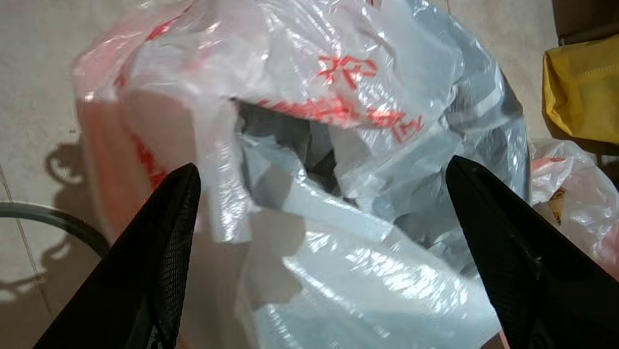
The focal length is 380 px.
> Depth of pixel (76, 261) from the viewer?
Approximately 16.5 inches
> What's the distance from my viewpoint to pixel (46, 160)?
Approximately 16.1 inches
> how far between pixel (571, 92) and pixel (76, 261)
Approximately 29.3 inches
> Please identify which of pixel (571, 92) and pixel (0, 109) is nearest the camera.
Pixel (0, 109)
> Please identify which of pixel (9, 233) and pixel (577, 7) is nearest the camera.
Pixel (9, 233)
> Under 40 inches from the camera, pixel (533, 46)? Reply YES or NO.
YES
